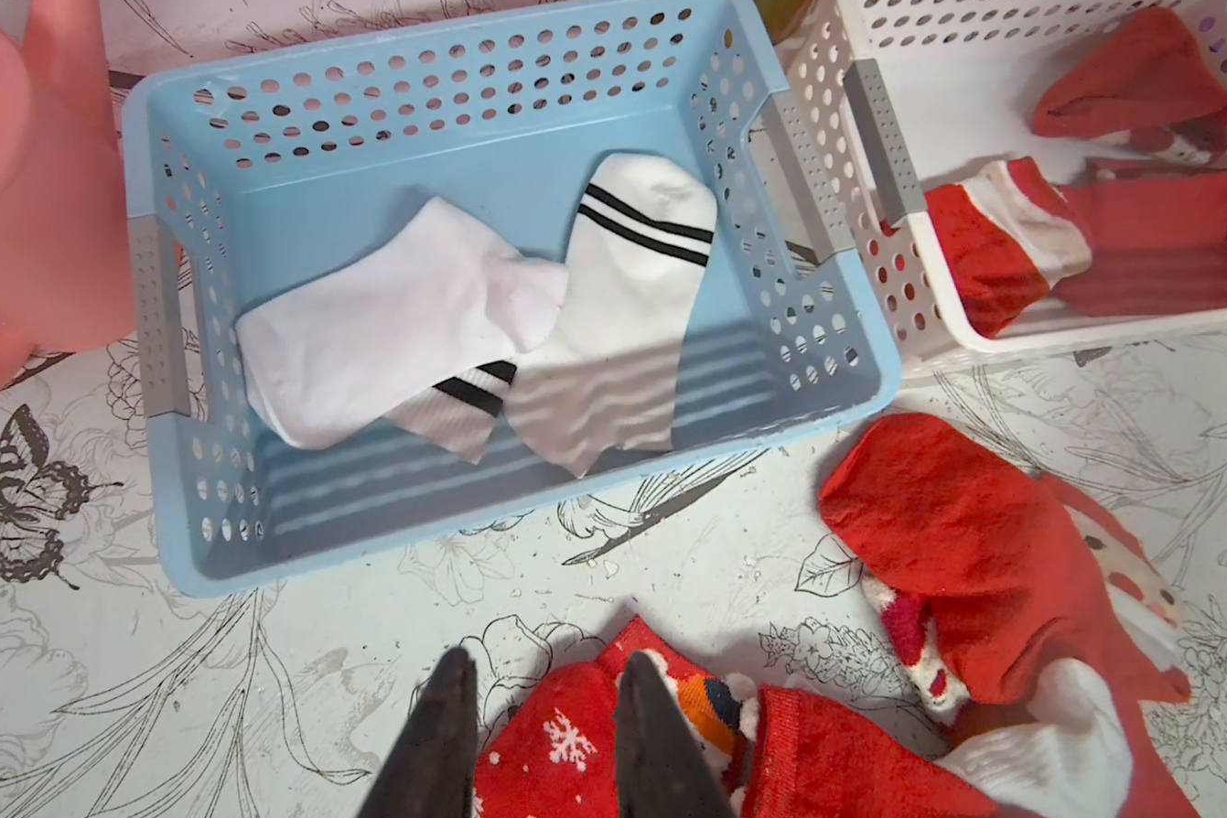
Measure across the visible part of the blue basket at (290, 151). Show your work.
Actual size ≈ 29.3 cm
Edges: (140, 347), (761, 179)
Apparent size = √((761 − 140)² + (347 − 179)²) = 643 px
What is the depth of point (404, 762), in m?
0.071
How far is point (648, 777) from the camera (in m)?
0.069
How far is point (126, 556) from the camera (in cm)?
29.0
